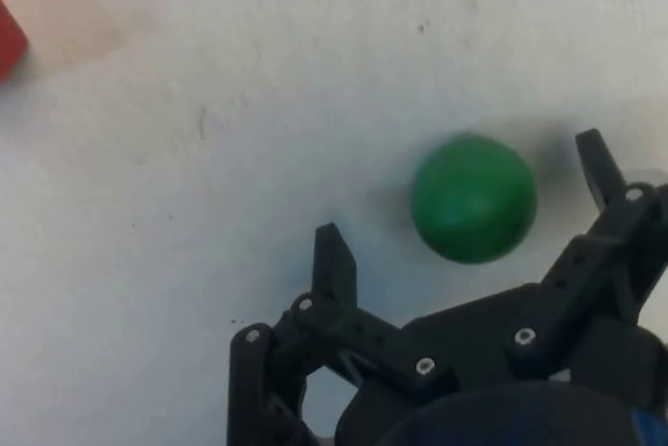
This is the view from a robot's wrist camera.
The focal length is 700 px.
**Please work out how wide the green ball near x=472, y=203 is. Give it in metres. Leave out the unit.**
0.041

